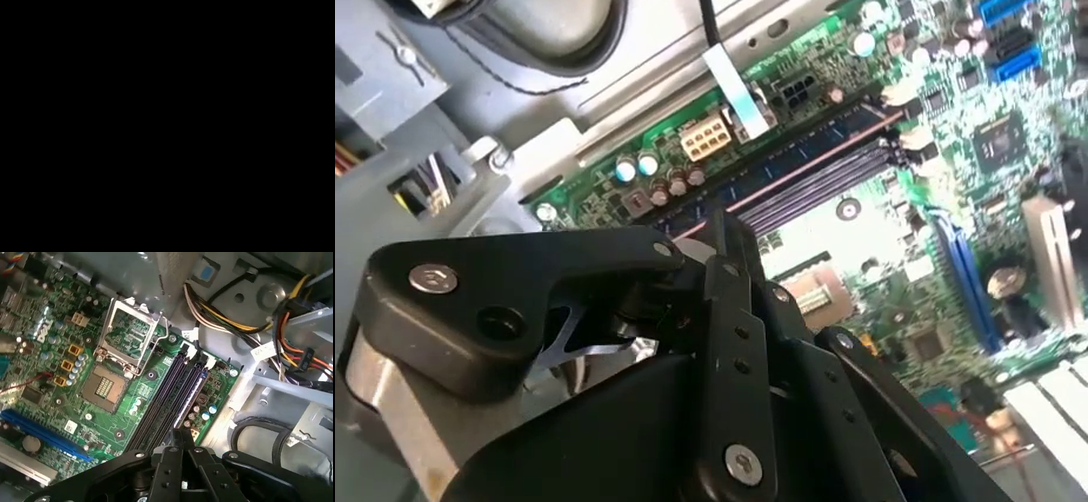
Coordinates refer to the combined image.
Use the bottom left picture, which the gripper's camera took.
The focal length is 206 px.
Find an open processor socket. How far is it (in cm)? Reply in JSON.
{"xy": [106, 388], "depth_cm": 21.9}
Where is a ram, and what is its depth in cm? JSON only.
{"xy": [193, 393], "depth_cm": 19.6}
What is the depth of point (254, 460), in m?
0.104
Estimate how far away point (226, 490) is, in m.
0.075
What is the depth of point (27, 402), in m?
0.224
